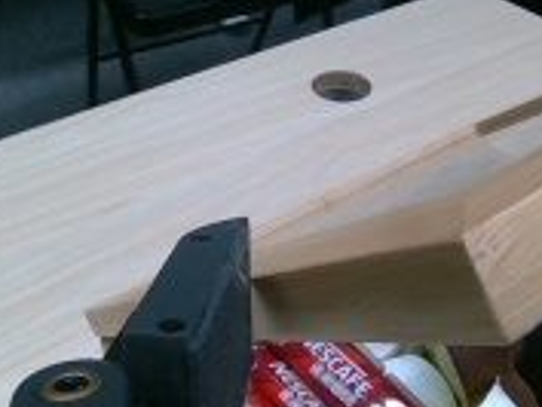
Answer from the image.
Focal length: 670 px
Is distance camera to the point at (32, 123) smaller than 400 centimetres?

Yes

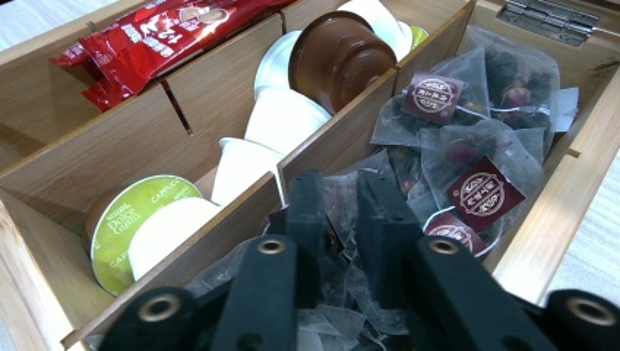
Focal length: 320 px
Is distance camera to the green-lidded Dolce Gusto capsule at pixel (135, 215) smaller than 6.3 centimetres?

No

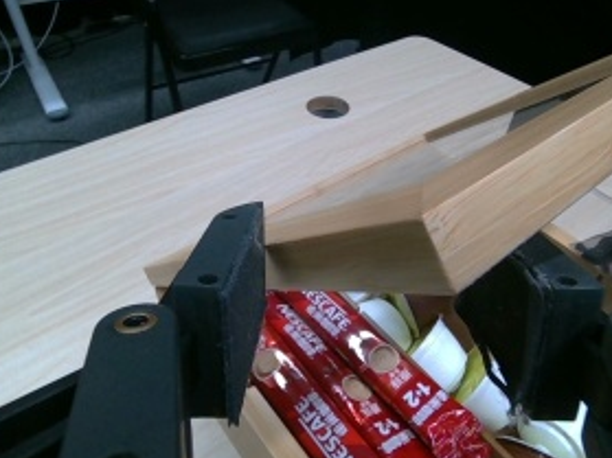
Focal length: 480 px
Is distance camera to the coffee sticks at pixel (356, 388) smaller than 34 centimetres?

Yes

